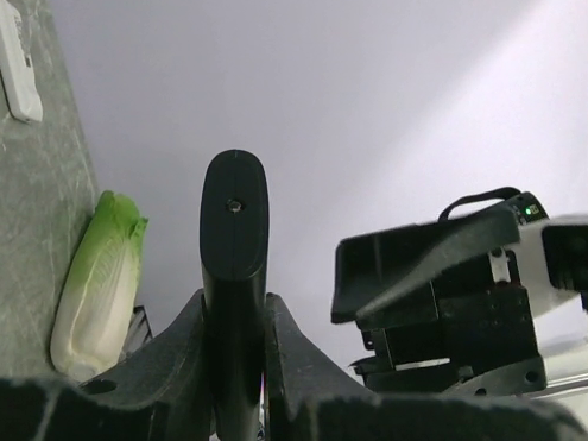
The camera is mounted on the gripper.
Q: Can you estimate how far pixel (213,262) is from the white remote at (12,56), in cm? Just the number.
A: 51.8
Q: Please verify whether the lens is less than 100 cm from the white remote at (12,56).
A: yep
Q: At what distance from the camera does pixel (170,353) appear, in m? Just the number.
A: 0.090
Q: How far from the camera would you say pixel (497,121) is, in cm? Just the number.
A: 82.2
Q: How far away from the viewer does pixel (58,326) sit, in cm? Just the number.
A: 45.6
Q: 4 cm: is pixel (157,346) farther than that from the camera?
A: yep
